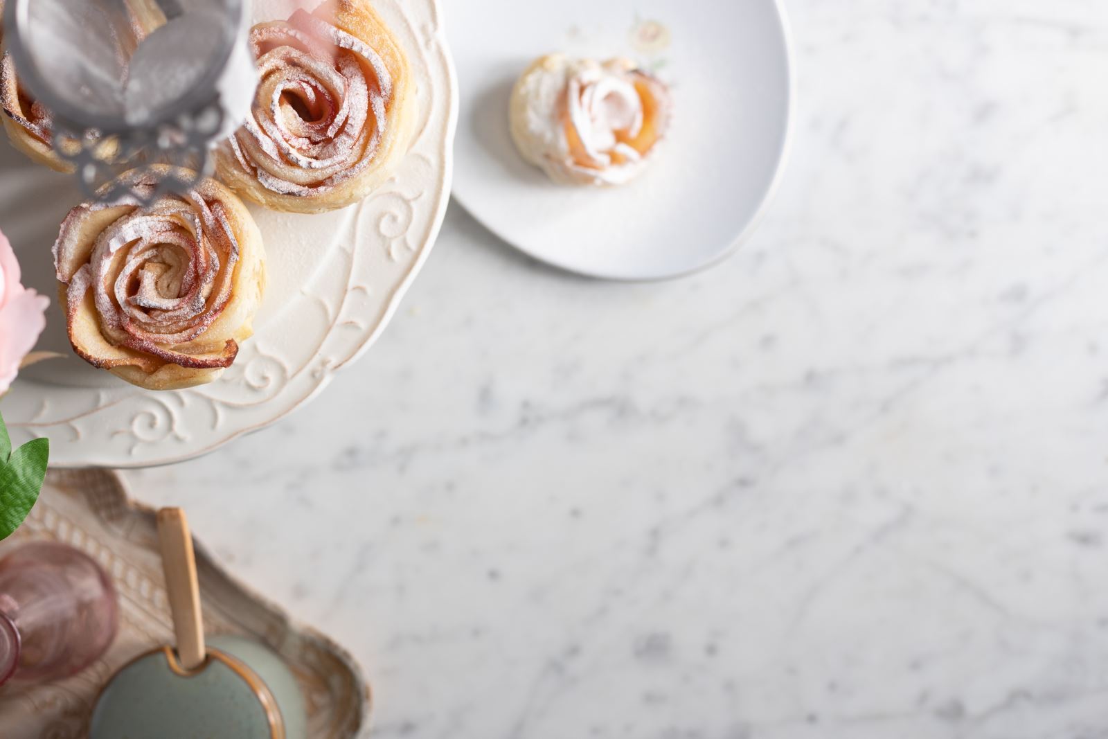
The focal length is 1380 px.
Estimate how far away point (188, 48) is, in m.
0.322
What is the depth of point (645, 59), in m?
0.606
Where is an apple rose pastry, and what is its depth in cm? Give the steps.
Location: (161, 282)
Endpoints: (68, 323), (260, 240)
Apparent size = sqrt((260 - 68)^2 + (323 - 240)^2) = 209 px
Actual size: about 7.2 cm
Depth = focal length * actual size / apparent size = 1380 * 7.2 / 209 = 47.5 cm
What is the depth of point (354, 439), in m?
0.621
